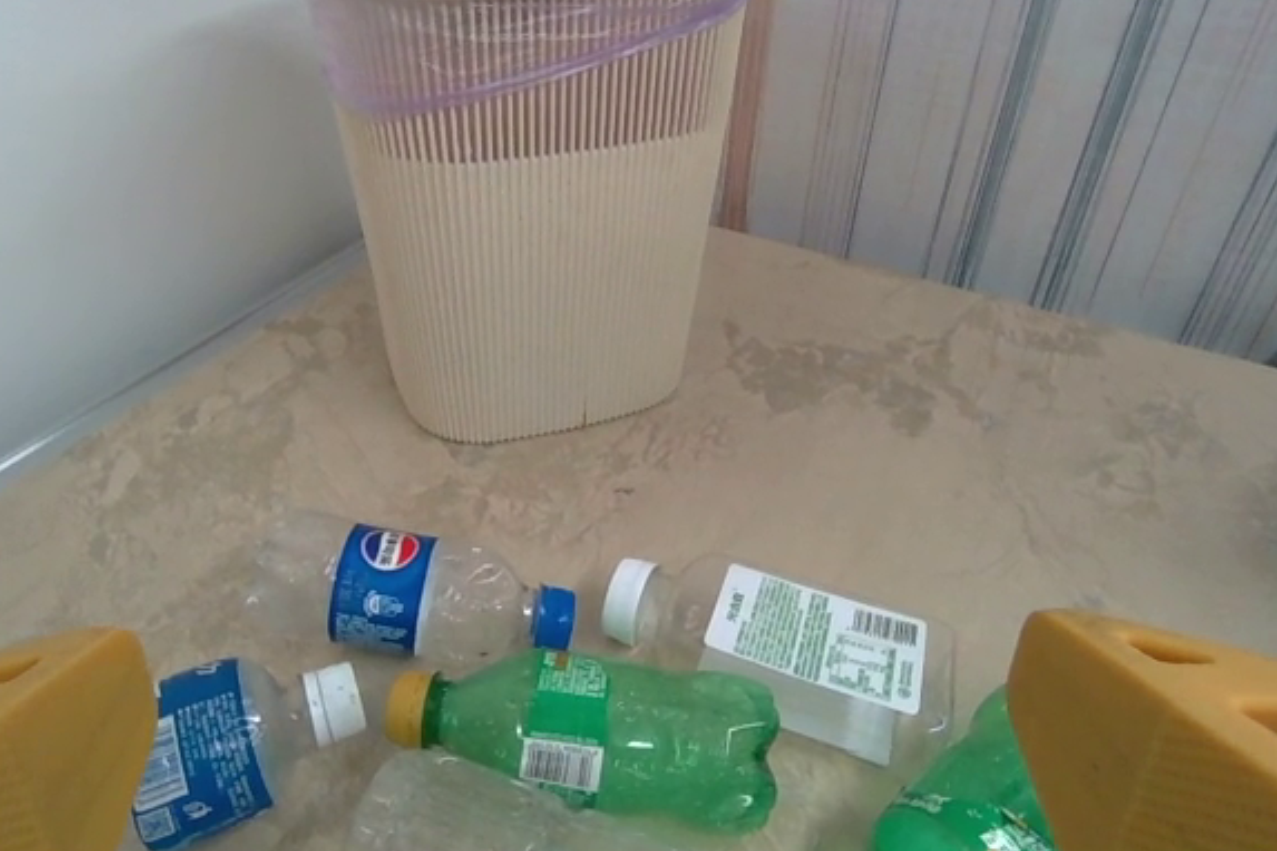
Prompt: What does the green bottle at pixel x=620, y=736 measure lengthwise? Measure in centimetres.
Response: 15.4cm.

